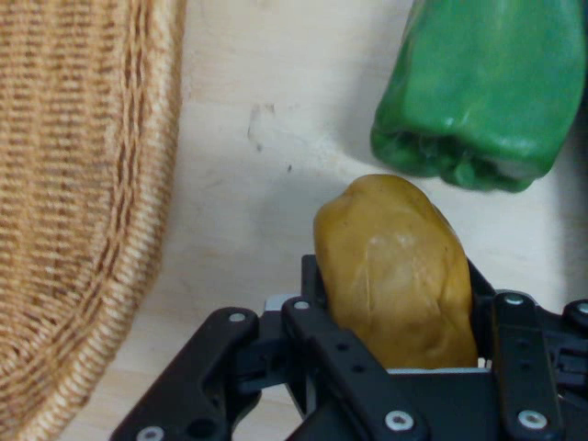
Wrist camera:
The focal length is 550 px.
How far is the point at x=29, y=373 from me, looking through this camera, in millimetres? 231
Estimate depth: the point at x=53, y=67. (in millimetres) 250
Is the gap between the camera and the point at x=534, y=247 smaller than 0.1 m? no
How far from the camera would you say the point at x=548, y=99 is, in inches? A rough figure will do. 7
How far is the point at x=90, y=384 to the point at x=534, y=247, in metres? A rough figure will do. 0.17
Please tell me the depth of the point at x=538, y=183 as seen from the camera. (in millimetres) 229
